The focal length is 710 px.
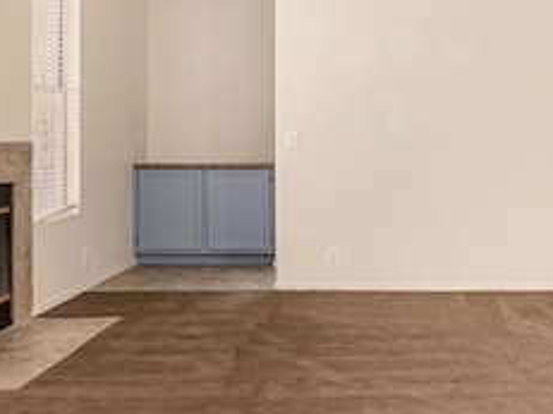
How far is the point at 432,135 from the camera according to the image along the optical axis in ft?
17.6

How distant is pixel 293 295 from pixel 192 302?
731mm

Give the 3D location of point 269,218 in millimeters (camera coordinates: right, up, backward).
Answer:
(-24, -85, -6632)

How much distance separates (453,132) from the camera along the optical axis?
5.35 m

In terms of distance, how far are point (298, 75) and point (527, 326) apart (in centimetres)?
250

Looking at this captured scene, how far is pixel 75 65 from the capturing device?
5629 millimetres

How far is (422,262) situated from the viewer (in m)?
5.50

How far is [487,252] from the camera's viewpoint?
213 inches

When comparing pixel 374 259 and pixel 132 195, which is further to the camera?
pixel 132 195

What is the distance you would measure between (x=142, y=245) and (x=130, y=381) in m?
3.26

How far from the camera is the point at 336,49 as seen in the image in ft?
17.8

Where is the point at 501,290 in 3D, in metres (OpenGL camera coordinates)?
(1.76, -0.64, -5.41)

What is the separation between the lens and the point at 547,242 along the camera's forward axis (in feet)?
17.5

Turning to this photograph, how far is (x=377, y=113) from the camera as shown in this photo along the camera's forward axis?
542 centimetres

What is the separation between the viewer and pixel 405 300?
5220 mm

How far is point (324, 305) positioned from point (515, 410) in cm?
217

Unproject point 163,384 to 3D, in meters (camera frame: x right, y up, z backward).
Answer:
(-0.51, -0.83, -3.64)

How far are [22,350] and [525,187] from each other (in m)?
3.58

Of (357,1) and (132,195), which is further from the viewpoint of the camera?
(132,195)

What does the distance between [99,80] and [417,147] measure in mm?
2667

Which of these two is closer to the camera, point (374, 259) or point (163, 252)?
point (374, 259)
